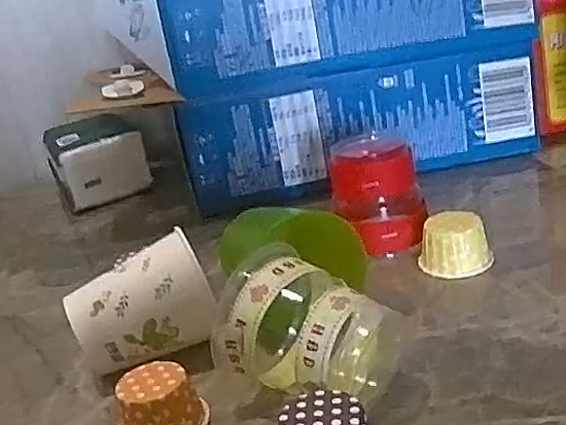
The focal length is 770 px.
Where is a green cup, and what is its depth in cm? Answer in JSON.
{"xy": [317, 236], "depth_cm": 43.8}
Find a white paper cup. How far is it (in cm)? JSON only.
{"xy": [151, 305], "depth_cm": 43.1}
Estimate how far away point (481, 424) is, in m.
0.356
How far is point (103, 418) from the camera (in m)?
0.424
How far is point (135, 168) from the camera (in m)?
0.746
